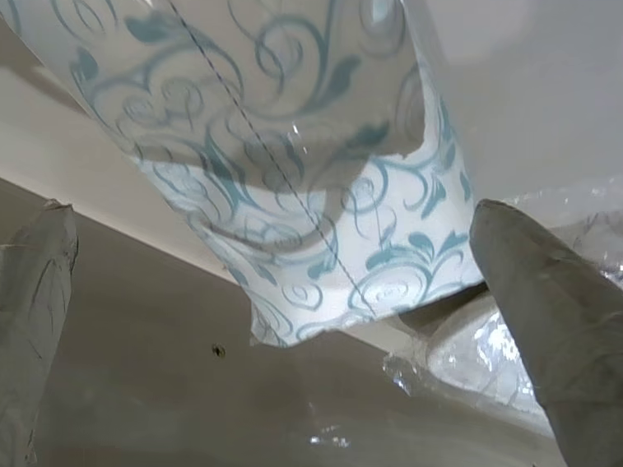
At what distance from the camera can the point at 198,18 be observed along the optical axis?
4.88 inches

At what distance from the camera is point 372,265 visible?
0.178 m

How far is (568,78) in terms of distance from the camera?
0.225 meters

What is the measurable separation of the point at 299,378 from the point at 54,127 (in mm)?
178

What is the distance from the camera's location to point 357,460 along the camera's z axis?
29.0 cm

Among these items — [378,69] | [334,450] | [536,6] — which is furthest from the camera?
[334,450]

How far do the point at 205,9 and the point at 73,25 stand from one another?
0.031m

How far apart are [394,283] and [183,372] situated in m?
0.112

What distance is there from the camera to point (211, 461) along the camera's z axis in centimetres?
22.4

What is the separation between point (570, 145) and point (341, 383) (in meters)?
0.168

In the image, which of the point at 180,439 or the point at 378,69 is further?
the point at 180,439

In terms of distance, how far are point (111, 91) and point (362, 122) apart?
0.218 feet

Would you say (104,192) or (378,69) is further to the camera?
(104,192)

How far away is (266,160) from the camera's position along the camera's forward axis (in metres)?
0.151

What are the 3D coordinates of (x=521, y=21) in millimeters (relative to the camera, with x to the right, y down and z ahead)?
(72, -74, 205)

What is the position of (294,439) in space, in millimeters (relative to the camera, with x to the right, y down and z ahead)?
(-9, 103, 265)

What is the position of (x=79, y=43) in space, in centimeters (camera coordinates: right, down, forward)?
(-5.6, -4.6, 12.3)

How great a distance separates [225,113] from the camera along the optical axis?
14.1 cm

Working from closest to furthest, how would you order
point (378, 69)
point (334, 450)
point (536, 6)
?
point (378, 69) → point (536, 6) → point (334, 450)

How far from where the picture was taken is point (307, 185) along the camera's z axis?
0.513ft

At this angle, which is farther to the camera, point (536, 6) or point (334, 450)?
point (334, 450)

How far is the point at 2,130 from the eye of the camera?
0.681 ft

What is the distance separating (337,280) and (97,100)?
94 mm
